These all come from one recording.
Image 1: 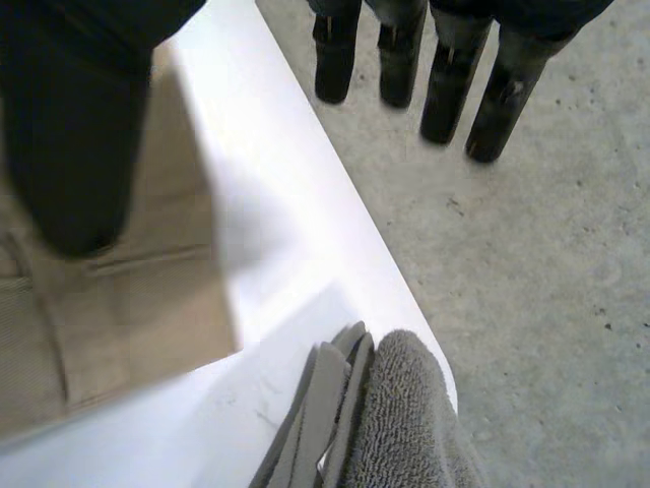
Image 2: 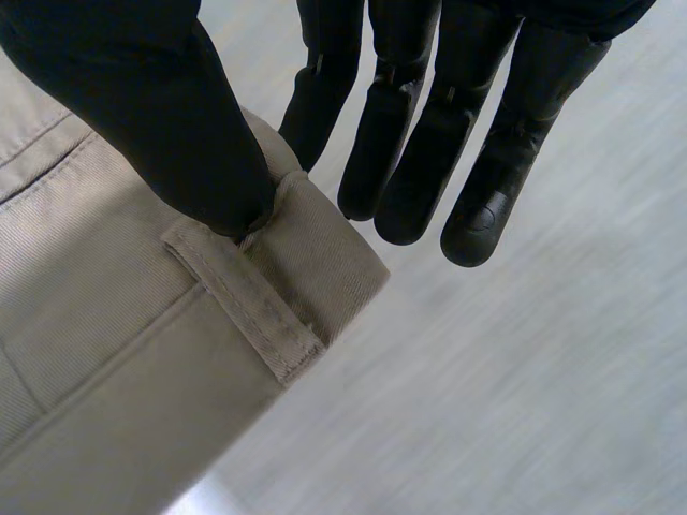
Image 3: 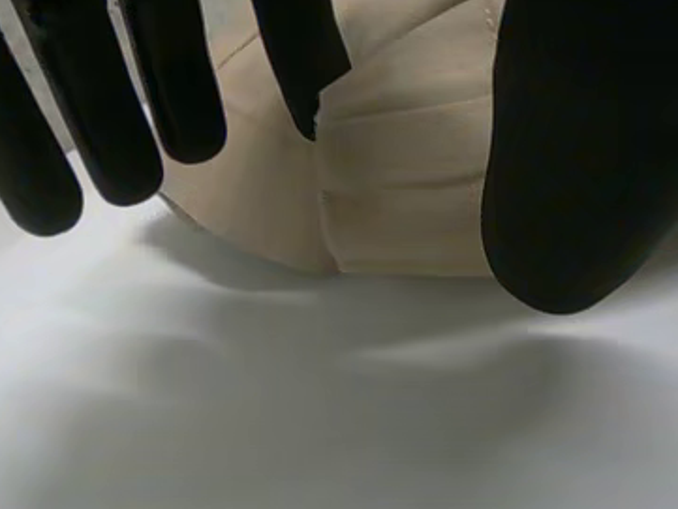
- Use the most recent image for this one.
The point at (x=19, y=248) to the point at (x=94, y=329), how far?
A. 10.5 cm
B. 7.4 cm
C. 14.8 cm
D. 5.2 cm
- C
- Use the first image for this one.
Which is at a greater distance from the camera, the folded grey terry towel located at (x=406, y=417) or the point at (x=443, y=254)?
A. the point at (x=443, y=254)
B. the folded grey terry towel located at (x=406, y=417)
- A
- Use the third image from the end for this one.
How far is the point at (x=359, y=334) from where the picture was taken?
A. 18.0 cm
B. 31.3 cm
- B
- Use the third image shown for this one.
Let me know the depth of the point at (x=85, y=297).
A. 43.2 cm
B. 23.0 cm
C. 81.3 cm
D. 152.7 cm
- B
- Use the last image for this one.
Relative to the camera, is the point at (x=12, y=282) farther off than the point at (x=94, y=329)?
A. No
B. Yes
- B
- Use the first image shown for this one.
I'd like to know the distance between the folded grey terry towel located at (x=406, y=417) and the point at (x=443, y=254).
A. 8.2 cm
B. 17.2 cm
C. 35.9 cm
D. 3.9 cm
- C
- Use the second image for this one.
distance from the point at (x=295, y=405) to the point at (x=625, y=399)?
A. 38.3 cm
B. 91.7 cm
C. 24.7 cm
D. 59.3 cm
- A
